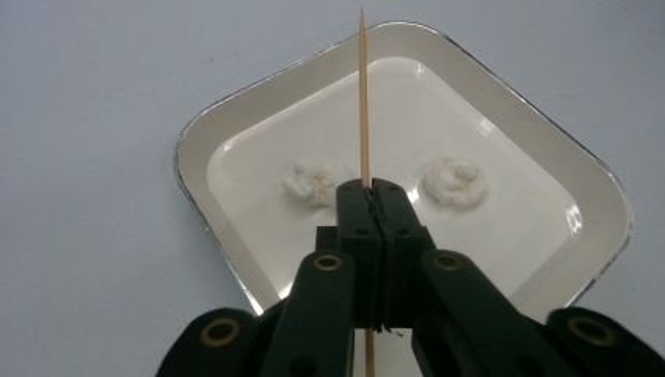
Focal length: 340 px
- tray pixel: <195, 142>
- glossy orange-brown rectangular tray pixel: no glossy orange-brown rectangular tray in this image
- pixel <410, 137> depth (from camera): 17 cm
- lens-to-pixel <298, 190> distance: 14 cm
